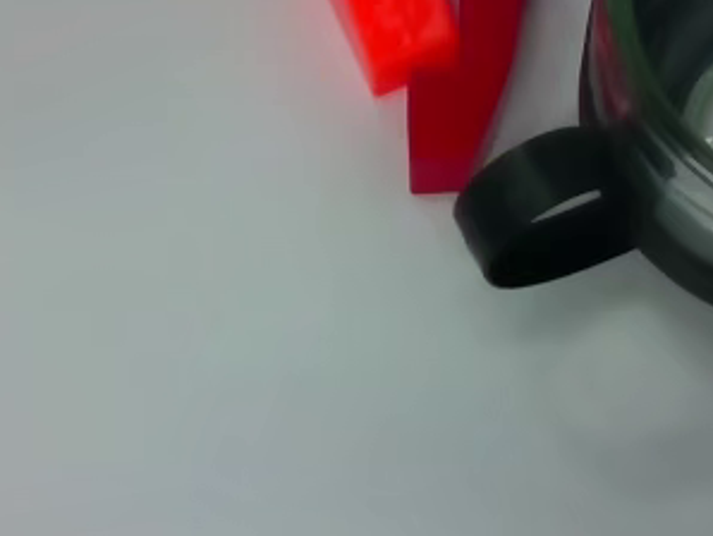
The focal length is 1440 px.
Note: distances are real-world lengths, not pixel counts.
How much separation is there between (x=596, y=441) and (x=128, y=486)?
7.2 centimetres

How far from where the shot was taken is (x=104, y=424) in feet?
0.739

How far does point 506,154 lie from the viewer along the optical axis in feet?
0.723

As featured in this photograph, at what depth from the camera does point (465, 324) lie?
9.00 inches

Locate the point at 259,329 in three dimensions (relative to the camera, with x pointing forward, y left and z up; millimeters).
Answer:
(230, 15, -10)

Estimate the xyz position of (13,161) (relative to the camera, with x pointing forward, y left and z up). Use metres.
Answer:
(0.242, 0.057, 0.018)

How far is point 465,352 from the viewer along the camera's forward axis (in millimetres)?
227

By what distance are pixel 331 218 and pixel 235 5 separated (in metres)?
0.044

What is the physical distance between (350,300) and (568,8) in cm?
6.4

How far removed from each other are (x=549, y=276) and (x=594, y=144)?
0.022 m

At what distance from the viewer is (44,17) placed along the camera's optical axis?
0.830ft

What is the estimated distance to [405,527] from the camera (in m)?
0.217

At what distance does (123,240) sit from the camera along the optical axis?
9.29 inches

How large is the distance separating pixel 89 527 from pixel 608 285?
0.292 feet

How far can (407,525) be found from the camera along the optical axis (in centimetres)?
21.7

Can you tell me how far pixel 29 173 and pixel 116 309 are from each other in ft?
0.096

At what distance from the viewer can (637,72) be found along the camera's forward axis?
0.205 metres

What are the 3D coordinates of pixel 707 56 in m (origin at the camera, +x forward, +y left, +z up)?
(0.242, -0.058, 0.035)
